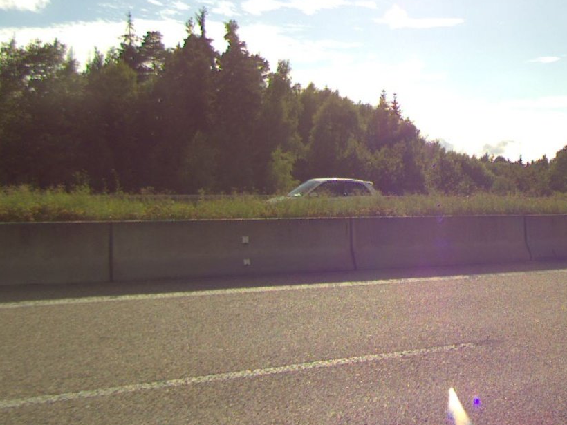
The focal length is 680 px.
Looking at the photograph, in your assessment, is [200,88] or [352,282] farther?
[200,88]

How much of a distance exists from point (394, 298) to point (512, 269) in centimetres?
306

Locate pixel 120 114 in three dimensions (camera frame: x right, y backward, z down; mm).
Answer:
(-14520, -67433, -8813)

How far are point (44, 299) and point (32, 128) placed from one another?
5972 centimetres

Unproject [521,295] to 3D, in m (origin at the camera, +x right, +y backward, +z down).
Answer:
(2.86, -7.94, 0.99)

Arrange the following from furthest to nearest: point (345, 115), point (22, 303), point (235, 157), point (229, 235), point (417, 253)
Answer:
point (345, 115) > point (235, 157) > point (417, 253) > point (229, 235) > point (22, 303)

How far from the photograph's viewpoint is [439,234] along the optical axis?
37.8ft

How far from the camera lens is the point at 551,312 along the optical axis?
22.9ft

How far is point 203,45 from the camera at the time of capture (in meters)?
78.6

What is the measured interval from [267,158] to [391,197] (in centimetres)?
5767

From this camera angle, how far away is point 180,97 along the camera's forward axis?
68406 millimetres

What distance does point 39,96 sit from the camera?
63.0 meters

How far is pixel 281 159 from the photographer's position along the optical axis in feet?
227

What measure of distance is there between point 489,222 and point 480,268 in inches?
70.3

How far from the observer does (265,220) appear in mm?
10616

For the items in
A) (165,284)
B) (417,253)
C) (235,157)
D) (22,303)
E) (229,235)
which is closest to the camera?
(22,303)

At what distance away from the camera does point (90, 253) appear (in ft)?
32.3

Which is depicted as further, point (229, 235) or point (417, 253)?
point (417, 253)

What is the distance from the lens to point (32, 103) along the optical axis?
6303 centimetres

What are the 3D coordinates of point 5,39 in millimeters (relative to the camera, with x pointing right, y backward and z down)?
(-22184, -61730, -13753)

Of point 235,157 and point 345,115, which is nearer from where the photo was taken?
point 235,157

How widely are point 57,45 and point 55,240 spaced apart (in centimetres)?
5916

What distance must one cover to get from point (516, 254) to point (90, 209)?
7.03 m
